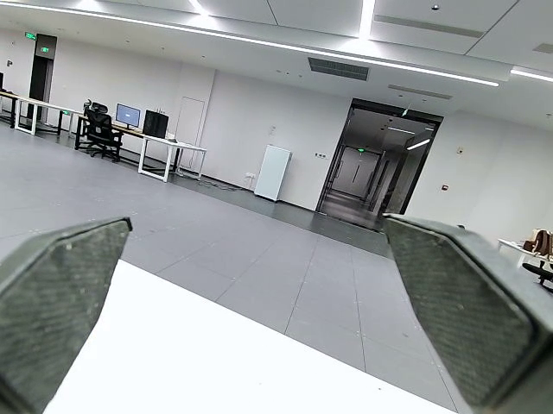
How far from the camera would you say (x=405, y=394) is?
0.406 meters

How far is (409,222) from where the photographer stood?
0.081 metres

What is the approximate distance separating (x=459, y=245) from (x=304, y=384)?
1.285 ft

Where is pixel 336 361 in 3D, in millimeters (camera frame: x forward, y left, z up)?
(434, -110, -245)

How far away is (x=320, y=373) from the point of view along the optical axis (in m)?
0.403

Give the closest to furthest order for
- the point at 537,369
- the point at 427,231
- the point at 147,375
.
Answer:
the point at 537,369 < the point at 427,231 < the point at 147,375

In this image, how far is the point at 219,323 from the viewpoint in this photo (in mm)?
446

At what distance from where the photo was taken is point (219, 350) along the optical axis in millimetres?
392

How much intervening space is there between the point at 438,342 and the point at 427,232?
0.030 metres

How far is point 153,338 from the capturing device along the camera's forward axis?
0.382 m

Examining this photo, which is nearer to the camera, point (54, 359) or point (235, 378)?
point (54, 359)

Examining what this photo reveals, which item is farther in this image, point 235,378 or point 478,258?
point 235,378

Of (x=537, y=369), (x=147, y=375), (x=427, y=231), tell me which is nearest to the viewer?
(x=537, y=369)

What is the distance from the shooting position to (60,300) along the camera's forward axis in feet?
0.204

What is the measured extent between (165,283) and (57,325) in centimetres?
49.0

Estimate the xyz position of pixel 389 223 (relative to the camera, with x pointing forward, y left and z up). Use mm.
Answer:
(90, -41, -3)

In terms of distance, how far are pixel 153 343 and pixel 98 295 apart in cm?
35.5

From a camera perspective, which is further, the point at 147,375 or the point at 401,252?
the point at 147,375

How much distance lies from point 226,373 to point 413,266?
35.9cm

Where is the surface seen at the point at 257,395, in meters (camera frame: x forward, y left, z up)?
(0.339, 0.017, -0.235)

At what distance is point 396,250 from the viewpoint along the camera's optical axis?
0.087 meters

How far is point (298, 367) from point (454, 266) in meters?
0.406

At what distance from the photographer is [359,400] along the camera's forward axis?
0.374 metres
